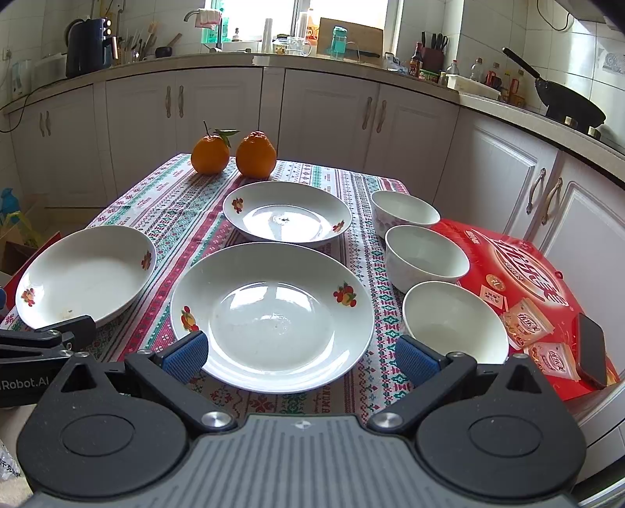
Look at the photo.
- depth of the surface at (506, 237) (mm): 535
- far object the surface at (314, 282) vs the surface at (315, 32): surface at (315, 32)
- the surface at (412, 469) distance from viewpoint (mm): 41
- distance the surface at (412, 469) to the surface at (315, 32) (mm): 1700
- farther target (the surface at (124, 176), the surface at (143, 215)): surface at (124, 176)
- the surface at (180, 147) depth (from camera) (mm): 1124
